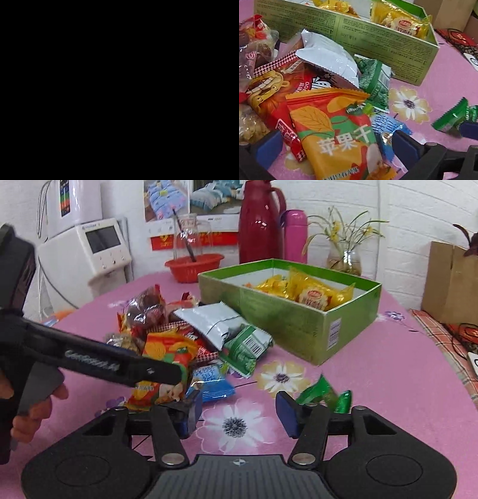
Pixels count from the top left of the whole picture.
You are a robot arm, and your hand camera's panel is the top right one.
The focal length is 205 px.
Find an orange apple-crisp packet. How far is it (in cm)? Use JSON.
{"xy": [341, 136], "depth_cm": 15.7}
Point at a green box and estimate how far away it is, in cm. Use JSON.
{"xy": [360, 33], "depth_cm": 26.1}
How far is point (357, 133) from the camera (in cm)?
16.2
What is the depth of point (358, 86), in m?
0.20
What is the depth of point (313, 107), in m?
0.17
